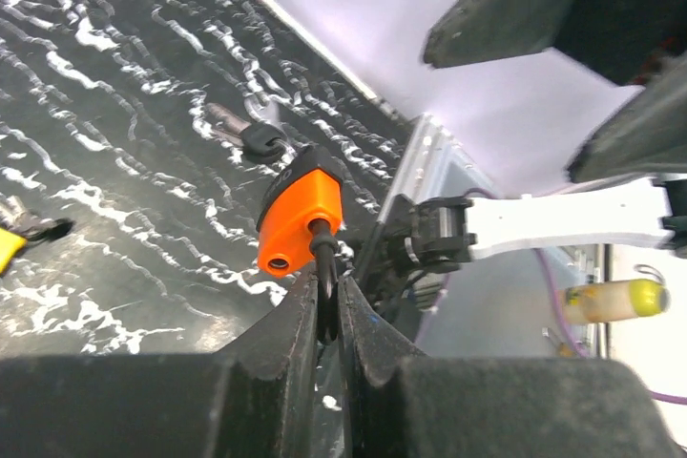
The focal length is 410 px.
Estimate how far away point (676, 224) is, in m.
0.400
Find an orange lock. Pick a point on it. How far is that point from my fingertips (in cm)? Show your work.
Where the fingertips would meet: at (326, 282), depth ≈ 14.9 cm
Orange lock: at (302, 200), depth ≈ 16.1 cm
Ahead = object depth − fingertip depth = 16.1 − 14.9 = 1.2 cm
Right of the fingertips ≈ -0.9 cm
Down from the fingertips ≈ -3.0 cm
Distance = √(ahead² + right² + down²) = √(1.2² + (-0.9)² + (-3.0)²) = 3.4 cm
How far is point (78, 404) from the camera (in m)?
0.031
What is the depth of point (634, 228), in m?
0.416
